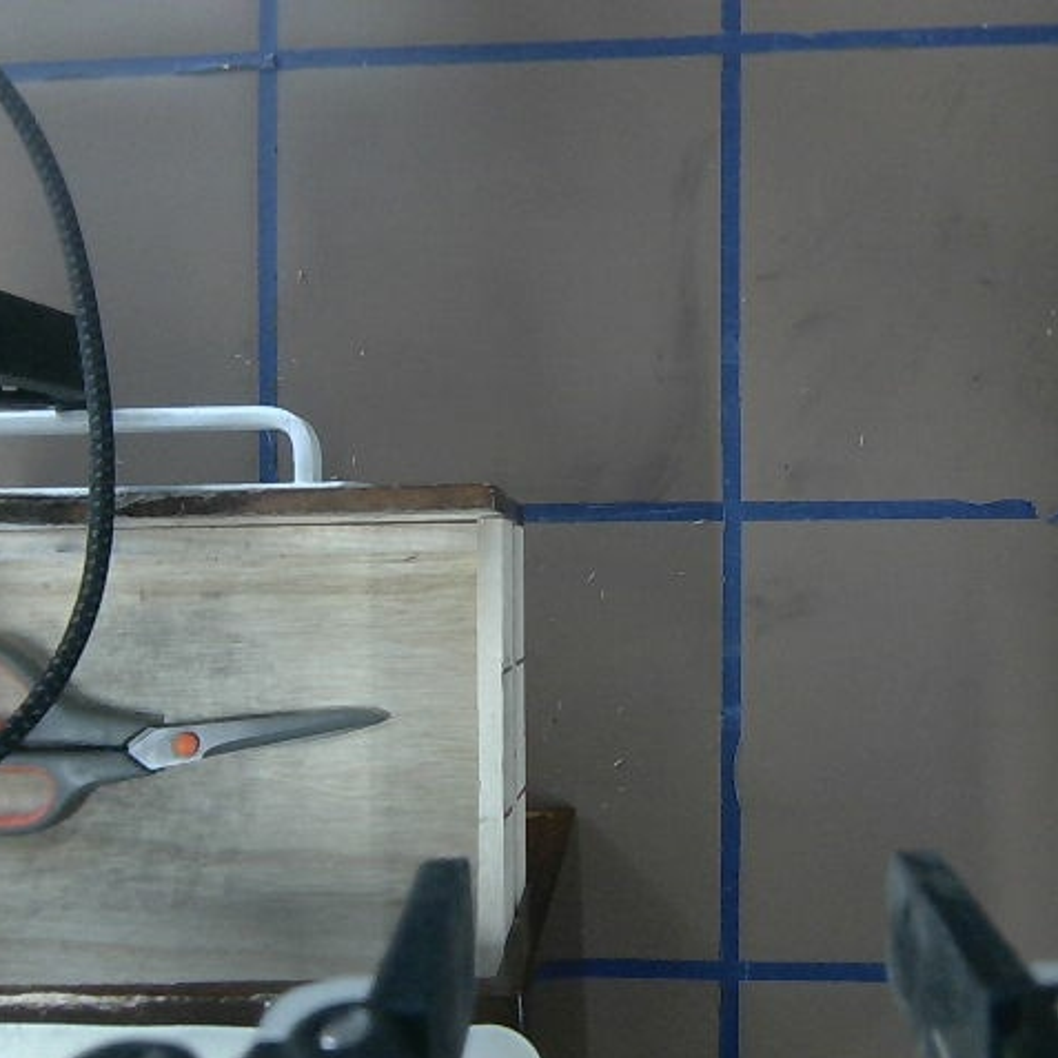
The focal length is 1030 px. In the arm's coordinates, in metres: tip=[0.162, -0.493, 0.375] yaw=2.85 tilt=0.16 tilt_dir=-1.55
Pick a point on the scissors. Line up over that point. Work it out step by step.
Scissors: pixel (87, 744)
Going straight down, the gripper lands at: (667, 677)
Error right in the image: about -0.240 m
Error up in the image: about -0.011 m
Image right, in the arm's axes = (cos(yaw), sin(yaw)) = (cos(2.85), sin(2.85)) = (-0.958, 0.287)
Image up, in the arm's axes = (-sin(yaw), cos(yaw)) = (-0.287, -0.958)
Move = error right * image right + error up * image up = -0.240 * (-0.958, 0.287) + (-0.011) * (-0.287, -0.958) = (0.233, -0.058) m
Goal = tip + move = (0.162, -0.493) + (0.233, -0.058) = (0.395, -0.551) m
Length of the move = sqrt(0.233^2 + (-0.058)^2) = 0.240 m
Lined up before moving (within 0.02 m)? 0.240 >= 0.02, so no
